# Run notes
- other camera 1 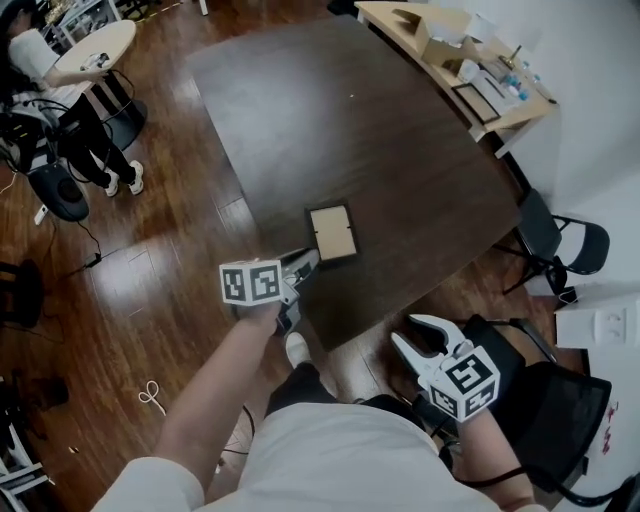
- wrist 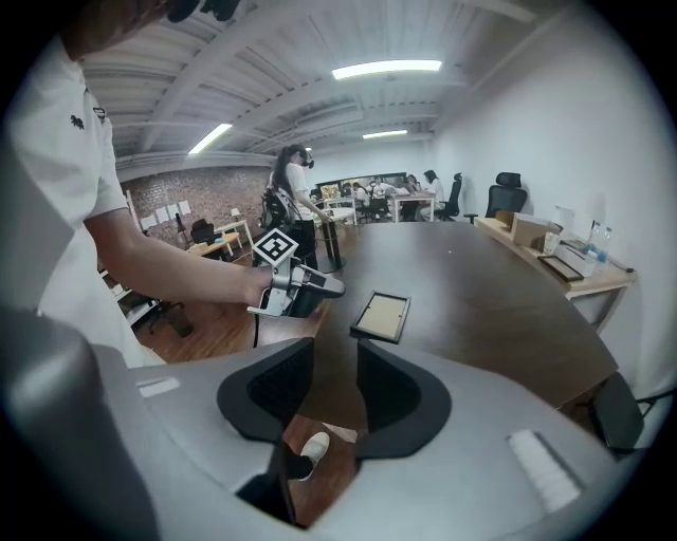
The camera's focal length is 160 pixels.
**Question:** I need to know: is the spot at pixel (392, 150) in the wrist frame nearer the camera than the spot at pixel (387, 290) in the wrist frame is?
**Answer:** Nope.

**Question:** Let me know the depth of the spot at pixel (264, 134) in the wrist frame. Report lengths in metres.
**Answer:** 2.85 m.

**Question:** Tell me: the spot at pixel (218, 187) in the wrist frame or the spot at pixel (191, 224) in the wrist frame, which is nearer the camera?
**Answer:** The spot at pixel (191, 224) in the wrist frame.

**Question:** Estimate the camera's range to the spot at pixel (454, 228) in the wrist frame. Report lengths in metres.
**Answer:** 0.80 m.

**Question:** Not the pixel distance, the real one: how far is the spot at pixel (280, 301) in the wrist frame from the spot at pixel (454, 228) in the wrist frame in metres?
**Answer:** 0.99 m.

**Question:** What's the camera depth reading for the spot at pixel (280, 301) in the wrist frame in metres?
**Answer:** 0.26 m.

